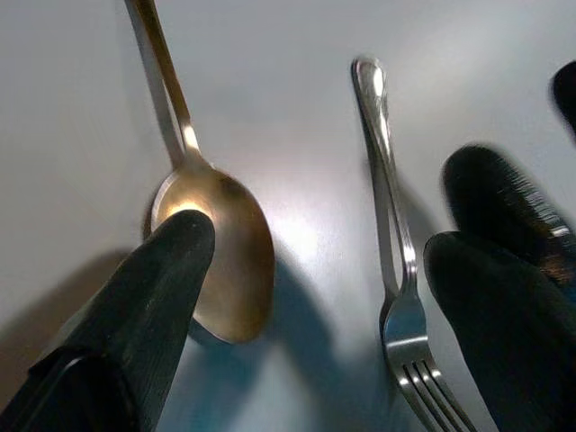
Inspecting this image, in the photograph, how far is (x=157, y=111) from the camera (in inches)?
5.49

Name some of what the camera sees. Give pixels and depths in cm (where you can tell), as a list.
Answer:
- fork (406, 326): 15.8 cm
- spoon (217, 247)

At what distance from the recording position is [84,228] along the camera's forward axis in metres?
0.12

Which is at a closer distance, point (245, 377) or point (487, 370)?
point (487, 370)

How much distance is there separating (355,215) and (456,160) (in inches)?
2.57

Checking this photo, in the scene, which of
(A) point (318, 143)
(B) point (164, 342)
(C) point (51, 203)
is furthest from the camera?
(A) point (318, 143)

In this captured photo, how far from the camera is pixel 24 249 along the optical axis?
11.2 centimetres

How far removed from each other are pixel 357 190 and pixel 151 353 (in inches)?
4.99

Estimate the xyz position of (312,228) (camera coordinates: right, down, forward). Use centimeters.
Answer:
(1.0, 0.4, 15.7)

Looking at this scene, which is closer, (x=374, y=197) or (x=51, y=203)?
(x=51, y=203)

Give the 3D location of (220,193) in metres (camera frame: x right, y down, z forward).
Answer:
(-0.025, -0.009, 0.135)

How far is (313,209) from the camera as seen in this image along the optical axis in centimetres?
15.9

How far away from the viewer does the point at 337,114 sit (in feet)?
0.58

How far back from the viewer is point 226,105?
15.2 centimetres

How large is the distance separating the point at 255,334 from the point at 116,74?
0.360ft

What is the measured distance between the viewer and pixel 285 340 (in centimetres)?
13.8

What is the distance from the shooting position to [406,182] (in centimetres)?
18.5

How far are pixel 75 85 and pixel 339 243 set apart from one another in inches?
4.68
